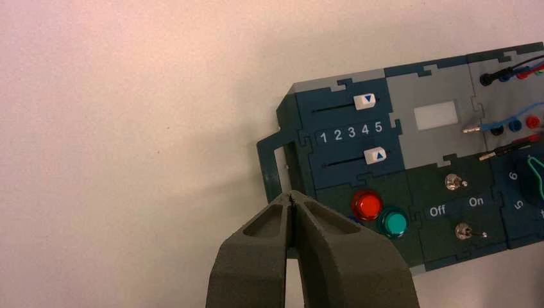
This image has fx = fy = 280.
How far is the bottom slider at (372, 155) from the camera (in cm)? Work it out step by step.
True size ≈ 2.0 cm
Edges: (365, 158), (385, 152)
Size in the image = sqrt((385 - 365)^2 + (158 - 152)^2) = 21 px
Distance from the camera = focal length * true size / size in the image = 280 * 2.0 / 21 = 26.7 cm
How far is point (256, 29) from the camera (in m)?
0.36
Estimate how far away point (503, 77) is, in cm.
30.6
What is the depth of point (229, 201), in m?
0.35
